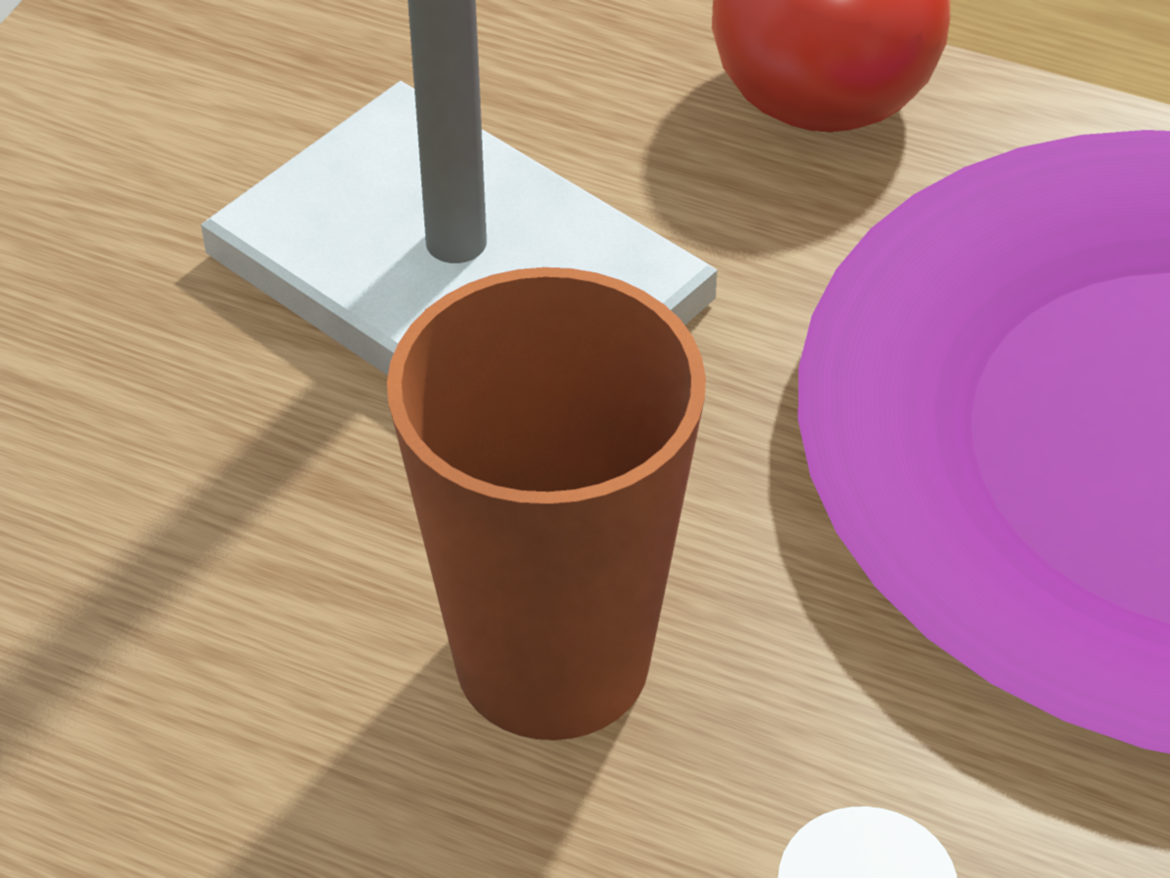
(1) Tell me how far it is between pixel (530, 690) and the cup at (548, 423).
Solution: 0.061m
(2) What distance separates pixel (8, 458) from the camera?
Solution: 0.619m
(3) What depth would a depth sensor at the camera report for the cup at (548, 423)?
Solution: 0.551m
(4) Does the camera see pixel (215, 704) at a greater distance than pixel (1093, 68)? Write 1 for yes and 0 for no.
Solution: 0
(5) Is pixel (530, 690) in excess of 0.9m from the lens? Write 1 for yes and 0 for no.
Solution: 0
